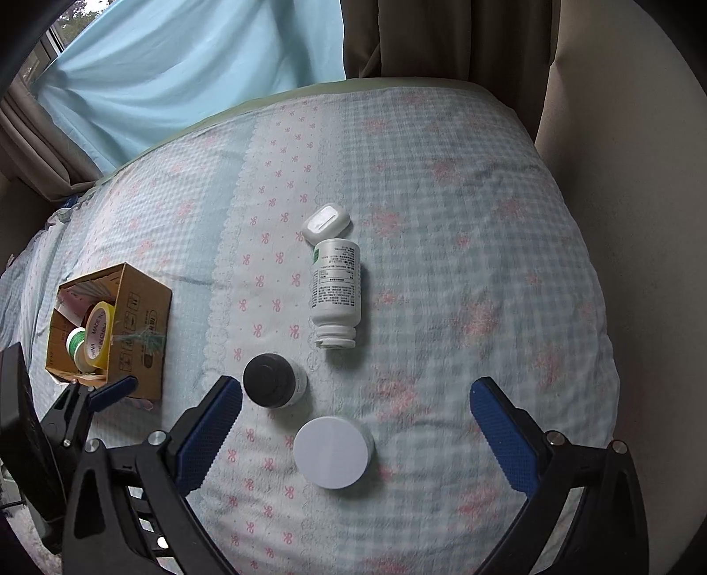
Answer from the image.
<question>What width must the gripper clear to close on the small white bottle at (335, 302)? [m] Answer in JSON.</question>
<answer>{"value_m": 0.047}</answer>
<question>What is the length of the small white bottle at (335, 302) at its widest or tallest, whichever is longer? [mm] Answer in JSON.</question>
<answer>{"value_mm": 107}</answer>
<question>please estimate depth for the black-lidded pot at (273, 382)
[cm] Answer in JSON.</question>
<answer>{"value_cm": 23.2}</answer>
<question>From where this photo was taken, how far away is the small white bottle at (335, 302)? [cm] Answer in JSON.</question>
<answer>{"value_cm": 24.9}</answer>
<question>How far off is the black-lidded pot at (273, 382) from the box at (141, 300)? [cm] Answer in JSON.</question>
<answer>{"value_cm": 22.6}</answer>
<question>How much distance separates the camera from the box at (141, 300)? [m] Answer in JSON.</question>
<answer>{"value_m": 0.277}</answer>
